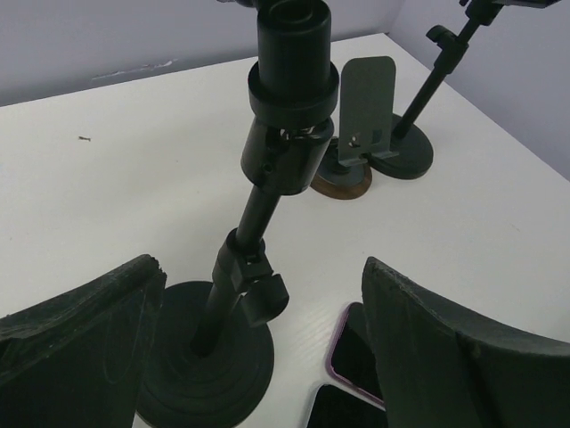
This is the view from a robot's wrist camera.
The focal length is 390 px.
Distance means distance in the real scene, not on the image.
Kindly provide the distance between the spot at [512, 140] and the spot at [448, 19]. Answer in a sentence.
It's about 23.8cm.
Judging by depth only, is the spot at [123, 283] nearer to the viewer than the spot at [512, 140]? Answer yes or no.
yes
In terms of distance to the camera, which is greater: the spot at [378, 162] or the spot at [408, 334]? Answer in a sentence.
The spot at [378, 162] sits farther back.
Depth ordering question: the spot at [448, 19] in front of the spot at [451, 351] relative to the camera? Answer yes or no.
no
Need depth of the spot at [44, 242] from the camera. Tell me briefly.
Somewhere near 30.4cm.
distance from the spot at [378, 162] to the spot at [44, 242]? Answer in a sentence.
It comes to 35.8cm.
